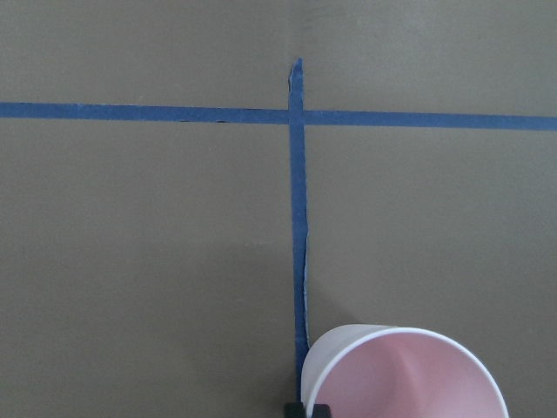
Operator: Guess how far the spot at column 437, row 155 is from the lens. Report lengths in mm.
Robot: ~267 mm.
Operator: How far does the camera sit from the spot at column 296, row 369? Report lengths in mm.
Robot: ~236 mm.
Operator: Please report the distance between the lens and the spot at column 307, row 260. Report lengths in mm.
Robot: ~248 mm.
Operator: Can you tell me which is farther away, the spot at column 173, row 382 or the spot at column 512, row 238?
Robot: The spot at column 512, row 238.
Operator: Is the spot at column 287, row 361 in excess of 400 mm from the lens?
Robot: No.
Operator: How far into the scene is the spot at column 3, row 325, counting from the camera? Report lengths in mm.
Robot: ~222 mm.
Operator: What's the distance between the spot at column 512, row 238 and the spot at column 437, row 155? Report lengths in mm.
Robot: ~72 mm.
